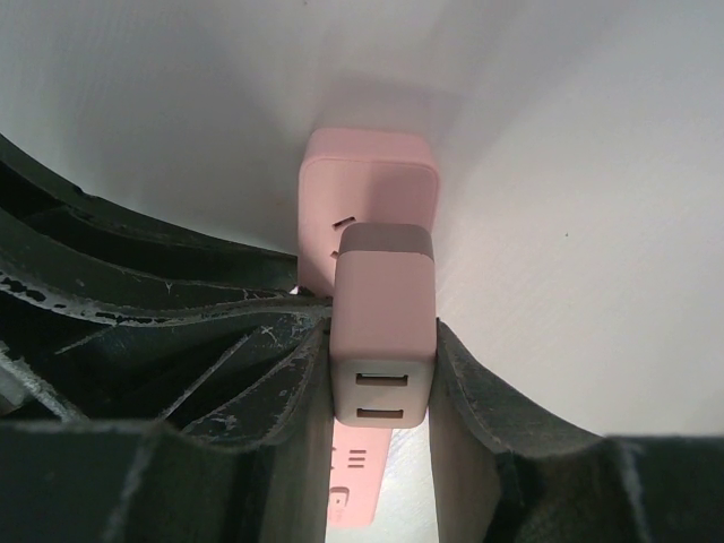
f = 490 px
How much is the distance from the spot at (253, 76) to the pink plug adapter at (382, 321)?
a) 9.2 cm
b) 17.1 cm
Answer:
a) 9.2 cm
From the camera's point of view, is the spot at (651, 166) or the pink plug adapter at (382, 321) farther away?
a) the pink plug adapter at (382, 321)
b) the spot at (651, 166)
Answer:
b) the spot at (651, 166)
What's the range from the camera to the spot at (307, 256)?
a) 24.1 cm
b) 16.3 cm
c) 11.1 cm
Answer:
b) 16.3 cm
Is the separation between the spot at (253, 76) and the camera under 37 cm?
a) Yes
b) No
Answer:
a) Yes
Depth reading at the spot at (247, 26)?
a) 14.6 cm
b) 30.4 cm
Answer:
a) 14.6 cm
